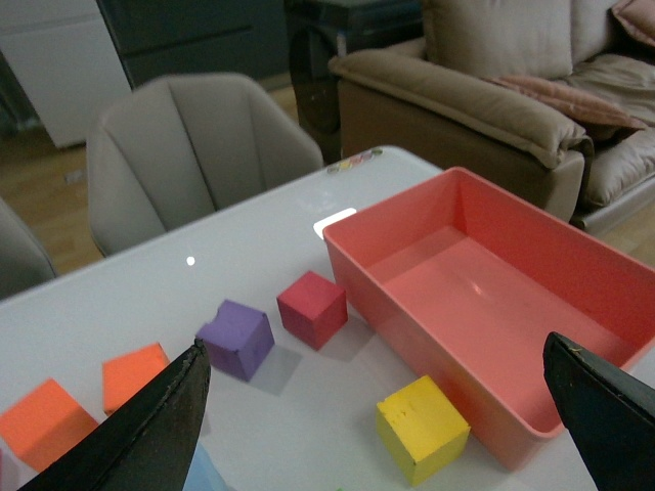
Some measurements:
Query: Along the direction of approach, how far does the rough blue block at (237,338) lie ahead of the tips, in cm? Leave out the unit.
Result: 26
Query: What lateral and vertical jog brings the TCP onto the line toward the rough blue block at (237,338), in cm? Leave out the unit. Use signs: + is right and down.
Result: -11, 23
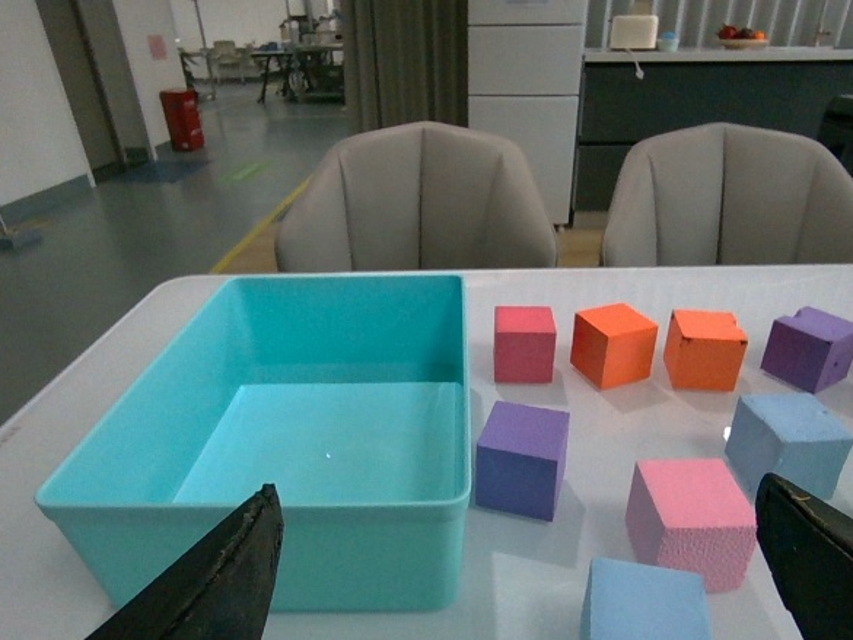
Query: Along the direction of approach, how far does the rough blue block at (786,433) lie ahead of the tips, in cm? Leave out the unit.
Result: 26
